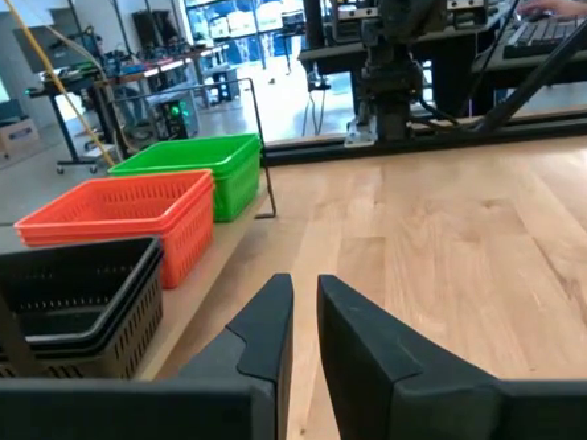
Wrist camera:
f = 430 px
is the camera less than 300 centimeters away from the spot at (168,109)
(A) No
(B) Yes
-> A
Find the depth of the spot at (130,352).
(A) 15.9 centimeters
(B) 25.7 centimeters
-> B
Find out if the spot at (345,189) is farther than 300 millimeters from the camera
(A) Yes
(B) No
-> A
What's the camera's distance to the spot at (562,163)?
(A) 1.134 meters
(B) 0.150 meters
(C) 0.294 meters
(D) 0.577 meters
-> D
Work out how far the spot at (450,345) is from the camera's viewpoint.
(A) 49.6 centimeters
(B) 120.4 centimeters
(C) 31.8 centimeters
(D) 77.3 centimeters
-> C
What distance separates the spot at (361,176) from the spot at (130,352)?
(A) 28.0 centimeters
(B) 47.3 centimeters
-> B
